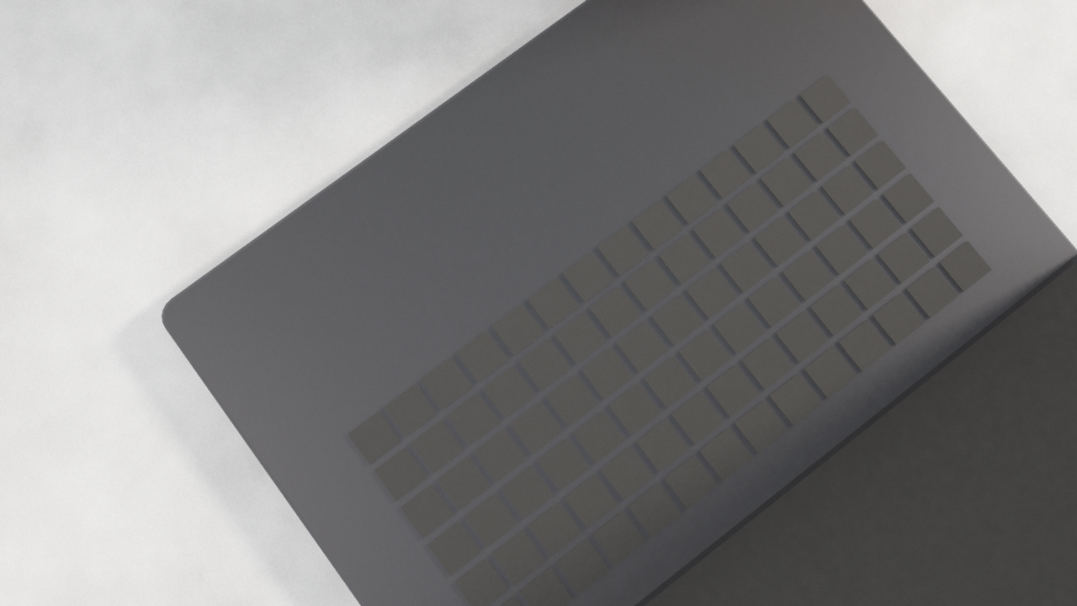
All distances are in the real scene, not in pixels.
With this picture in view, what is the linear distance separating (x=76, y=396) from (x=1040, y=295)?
415mm

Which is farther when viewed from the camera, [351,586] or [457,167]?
[457,167]

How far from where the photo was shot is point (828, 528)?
12.97 inches

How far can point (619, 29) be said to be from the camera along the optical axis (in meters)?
0.421

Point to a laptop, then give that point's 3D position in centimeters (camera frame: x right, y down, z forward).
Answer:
[668,332], at (5.6, 1.3, 40.0)

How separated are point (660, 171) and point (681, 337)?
0.243ft

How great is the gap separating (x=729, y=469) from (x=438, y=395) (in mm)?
126

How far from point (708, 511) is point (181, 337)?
0.236m

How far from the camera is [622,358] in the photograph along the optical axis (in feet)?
1.312

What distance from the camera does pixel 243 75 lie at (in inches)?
16.96

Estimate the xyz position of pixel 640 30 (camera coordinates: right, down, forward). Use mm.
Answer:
(46, -123, 421)

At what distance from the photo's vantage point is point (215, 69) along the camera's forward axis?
431 millimetres

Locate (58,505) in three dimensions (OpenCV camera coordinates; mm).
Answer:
(-207, 87, 403)

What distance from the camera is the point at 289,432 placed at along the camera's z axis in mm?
395

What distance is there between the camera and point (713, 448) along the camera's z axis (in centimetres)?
39.3

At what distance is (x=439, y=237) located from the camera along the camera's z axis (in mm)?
407
